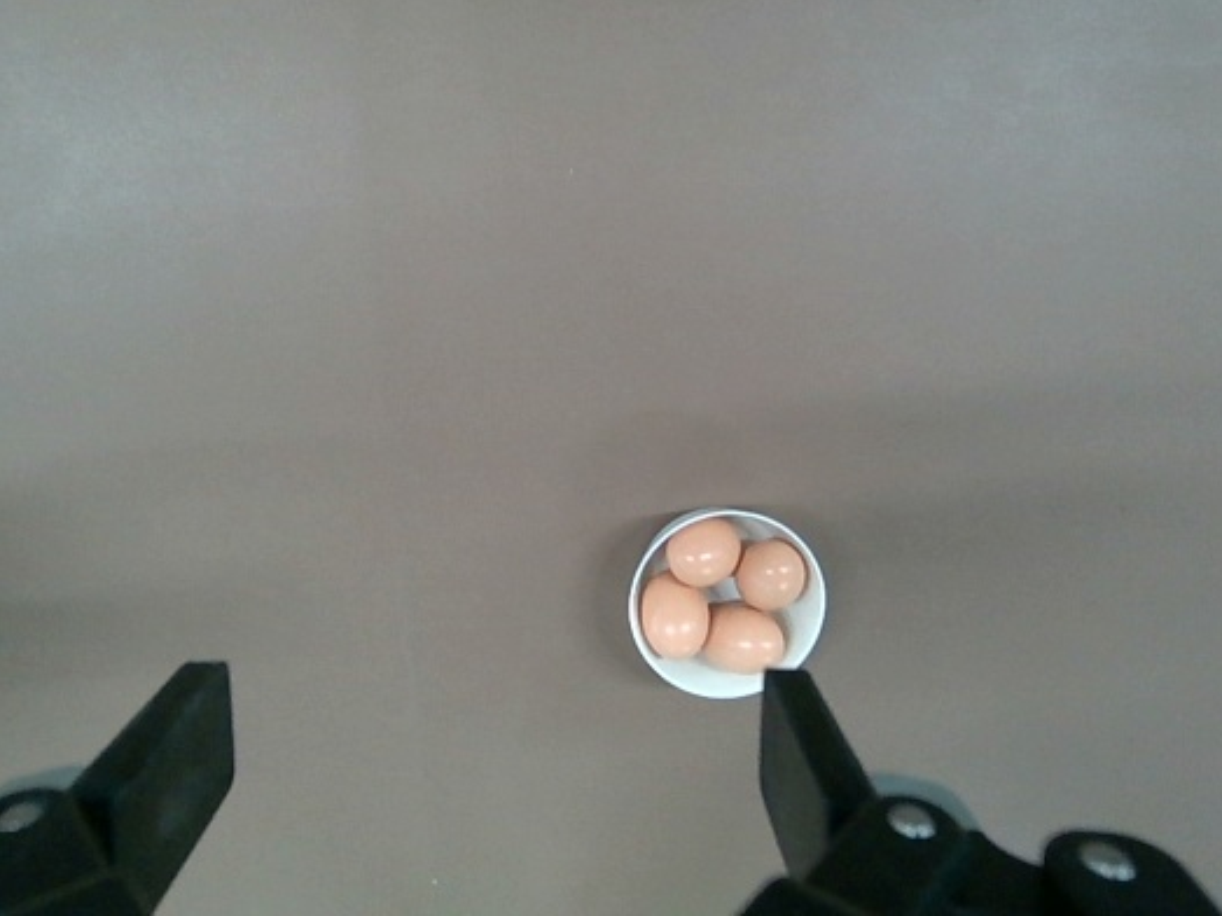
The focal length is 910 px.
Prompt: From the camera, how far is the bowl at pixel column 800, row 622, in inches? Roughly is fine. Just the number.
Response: 22

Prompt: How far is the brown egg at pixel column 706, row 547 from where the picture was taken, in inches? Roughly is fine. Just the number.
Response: 21

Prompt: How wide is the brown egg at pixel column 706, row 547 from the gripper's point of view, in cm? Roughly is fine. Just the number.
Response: 5

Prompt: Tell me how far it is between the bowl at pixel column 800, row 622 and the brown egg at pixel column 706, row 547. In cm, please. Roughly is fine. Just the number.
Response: 8

